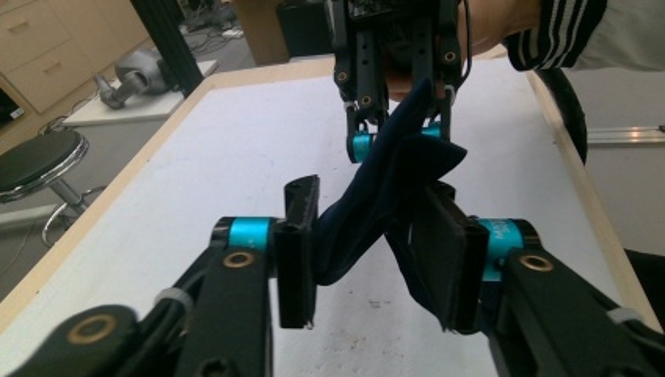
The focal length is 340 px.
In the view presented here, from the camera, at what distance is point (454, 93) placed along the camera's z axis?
17.2 centimetres

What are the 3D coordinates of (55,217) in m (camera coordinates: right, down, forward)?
(-1.053, 0.112, 1.282)

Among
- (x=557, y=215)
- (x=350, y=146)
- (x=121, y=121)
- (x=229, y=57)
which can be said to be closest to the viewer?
(x=350, y=146)

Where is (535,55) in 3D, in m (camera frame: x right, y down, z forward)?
(0.159, -0.104, 0.265)

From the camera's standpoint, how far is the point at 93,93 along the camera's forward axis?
2.557 metres

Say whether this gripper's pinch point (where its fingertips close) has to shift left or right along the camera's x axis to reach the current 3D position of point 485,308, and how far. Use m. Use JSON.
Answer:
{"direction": "right", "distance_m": 0.025}

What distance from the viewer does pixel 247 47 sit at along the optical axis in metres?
2.586

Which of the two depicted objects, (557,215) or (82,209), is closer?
(557,215)

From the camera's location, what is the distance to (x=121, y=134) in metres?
2.022

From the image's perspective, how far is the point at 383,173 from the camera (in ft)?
0.301

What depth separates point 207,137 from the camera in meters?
0.487

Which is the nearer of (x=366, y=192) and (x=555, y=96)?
(x=366, y=192)

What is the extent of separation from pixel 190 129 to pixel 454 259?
51.5 cm

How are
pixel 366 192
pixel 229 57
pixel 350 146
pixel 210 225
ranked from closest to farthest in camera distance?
pixel 366 192, pixel 350 146, pixel 210 225, pixel 229 57

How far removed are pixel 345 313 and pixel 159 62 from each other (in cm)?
235.2

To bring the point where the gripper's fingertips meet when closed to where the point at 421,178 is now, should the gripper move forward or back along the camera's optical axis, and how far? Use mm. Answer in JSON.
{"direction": "back", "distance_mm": 19}

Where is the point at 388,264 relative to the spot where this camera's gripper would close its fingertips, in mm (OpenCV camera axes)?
(36, 55, 165)

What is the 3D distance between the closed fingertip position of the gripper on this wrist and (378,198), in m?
0.022

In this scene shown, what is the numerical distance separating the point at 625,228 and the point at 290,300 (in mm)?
1168

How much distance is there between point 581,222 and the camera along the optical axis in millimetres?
271

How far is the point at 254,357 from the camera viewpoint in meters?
0.046

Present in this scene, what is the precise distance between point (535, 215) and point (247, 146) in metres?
0.336

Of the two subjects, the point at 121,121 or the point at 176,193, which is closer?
the point at 176,193

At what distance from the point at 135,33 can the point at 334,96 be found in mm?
3210

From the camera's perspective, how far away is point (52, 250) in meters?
0.407

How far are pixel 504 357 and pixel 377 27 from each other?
0.176m

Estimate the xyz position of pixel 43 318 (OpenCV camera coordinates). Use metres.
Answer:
(-0.271, 0.121, 0.316)
